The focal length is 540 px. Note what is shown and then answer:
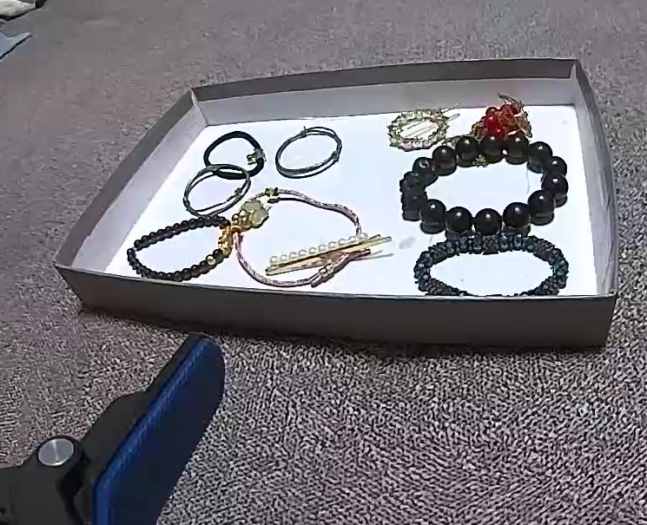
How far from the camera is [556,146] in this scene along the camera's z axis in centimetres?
29.3

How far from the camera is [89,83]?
1.805 feet

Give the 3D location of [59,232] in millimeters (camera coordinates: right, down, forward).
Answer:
(-201, -16, 370)

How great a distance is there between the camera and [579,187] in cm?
26.6

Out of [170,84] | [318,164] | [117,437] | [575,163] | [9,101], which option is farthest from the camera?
[9,101]

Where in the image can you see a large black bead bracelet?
(484,187)

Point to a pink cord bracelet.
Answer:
(300,230)

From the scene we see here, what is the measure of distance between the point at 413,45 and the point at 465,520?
1.234ft

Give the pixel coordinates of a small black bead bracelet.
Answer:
(175, 248)

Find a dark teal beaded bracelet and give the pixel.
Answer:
(491, 267)

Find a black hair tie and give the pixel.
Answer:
[232, 147]

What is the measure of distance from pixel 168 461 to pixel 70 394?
20.4 centimetres

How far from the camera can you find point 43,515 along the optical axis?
6.3cm

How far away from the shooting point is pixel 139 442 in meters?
0.084

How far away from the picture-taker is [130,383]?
25.7 cm

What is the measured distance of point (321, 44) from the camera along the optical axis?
47.1 cm

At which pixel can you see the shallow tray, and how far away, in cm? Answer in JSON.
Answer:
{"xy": [352, 311], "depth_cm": 22.4}

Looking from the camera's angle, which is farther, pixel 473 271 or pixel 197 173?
pixel 197 173

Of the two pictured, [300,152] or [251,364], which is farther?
[300,152]

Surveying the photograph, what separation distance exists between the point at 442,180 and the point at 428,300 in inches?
4.59

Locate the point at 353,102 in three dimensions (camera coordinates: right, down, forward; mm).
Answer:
(20, -112, 366)

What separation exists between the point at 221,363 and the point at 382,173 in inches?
8.74

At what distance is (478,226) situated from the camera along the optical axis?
25.9cm
